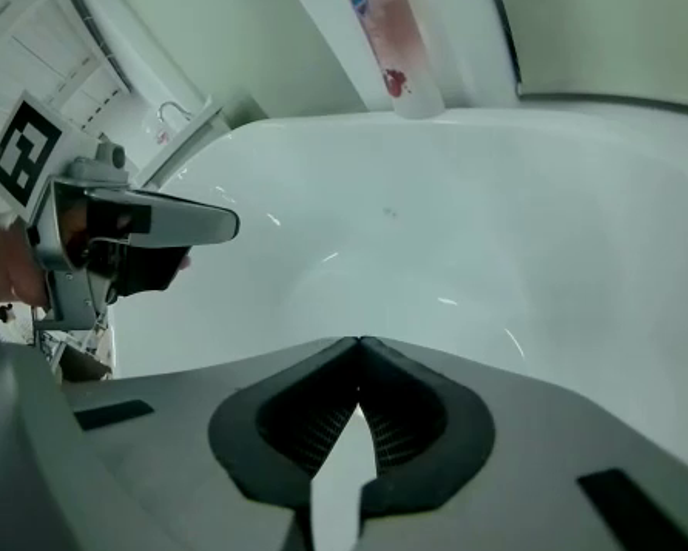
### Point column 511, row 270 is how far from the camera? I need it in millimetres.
Looks like 316 mm.

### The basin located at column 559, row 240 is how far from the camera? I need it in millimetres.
Looks like 211 mm.

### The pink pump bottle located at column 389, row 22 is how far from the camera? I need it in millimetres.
Looks like 147 mm.

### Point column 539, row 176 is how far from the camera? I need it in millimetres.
Looks like 181 mm.

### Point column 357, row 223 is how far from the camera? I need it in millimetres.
Looks like 599 mm.

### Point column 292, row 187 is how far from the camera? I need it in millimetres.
Looks like 661 mm.

